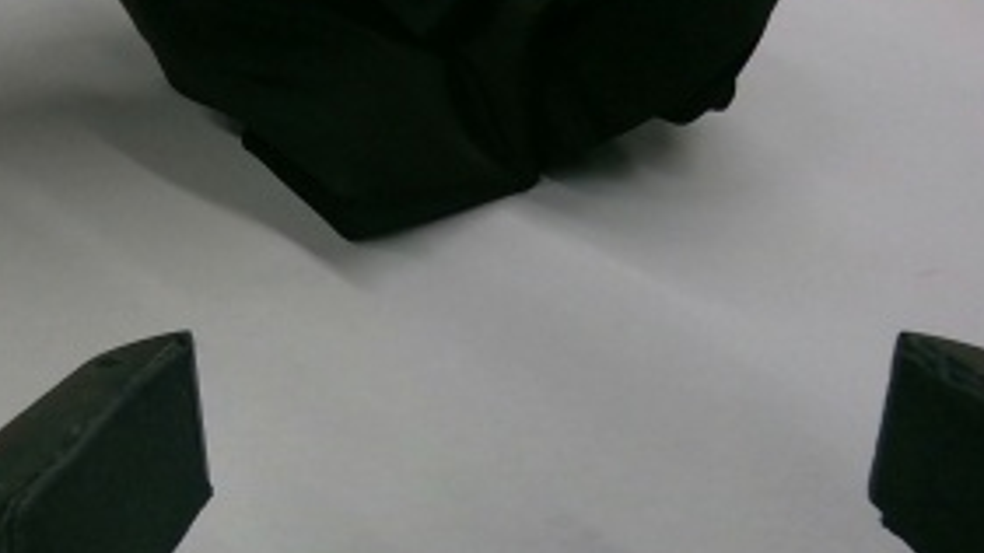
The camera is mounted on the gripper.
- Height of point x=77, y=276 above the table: 0 centimetres
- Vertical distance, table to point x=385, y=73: 3 centimetres
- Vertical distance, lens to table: 12 centimetres
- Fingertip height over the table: 4 centimetres
